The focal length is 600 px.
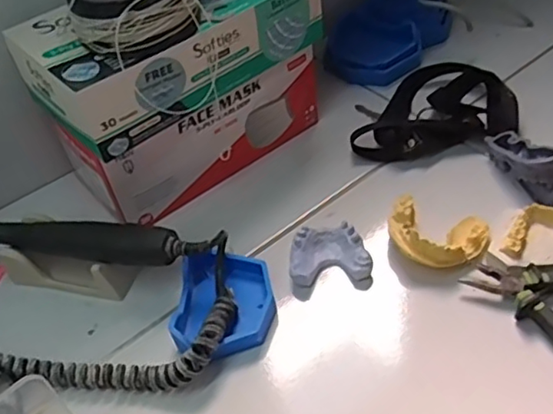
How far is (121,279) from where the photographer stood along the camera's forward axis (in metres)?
0.441

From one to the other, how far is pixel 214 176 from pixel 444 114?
0.210 meters

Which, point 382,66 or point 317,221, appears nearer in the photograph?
point 317,221

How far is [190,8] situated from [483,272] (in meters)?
0.270

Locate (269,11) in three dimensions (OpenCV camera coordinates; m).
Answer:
(-0.005, -0.145, 0.439)

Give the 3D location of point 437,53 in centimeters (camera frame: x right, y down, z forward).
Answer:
(17.5, -16.7, 63.2)

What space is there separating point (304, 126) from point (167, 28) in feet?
0.621

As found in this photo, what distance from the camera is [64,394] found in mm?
401

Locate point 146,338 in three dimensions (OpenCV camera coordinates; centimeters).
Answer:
(-8.9, 9.0, 42.7)

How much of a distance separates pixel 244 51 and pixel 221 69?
0.023 metres

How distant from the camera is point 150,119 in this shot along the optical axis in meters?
0.420

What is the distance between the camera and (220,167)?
50.0cm

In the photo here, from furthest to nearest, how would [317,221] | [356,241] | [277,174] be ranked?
[277,174], [317,221], [356,241]

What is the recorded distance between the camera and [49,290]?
18.18 inches

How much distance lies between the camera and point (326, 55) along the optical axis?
60.9 centimetres

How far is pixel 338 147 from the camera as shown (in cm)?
56.1

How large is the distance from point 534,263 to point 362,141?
0.178 meters

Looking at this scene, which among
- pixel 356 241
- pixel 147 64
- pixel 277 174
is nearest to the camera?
pixel 147 64

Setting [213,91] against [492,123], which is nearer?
[213,91]

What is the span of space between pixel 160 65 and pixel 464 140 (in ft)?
0.899

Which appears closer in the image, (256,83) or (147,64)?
(147,64)

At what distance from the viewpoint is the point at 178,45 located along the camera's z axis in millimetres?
404

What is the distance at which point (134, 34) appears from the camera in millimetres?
385
